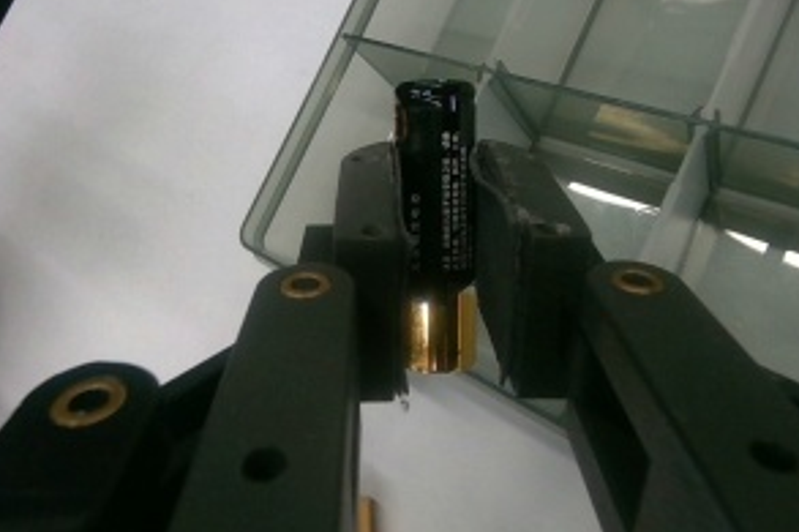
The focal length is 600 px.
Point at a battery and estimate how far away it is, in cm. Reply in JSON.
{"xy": [434, 102], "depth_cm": 10.0}
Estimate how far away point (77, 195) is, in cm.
27.0
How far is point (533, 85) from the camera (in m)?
0.133
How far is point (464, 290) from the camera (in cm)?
10.1
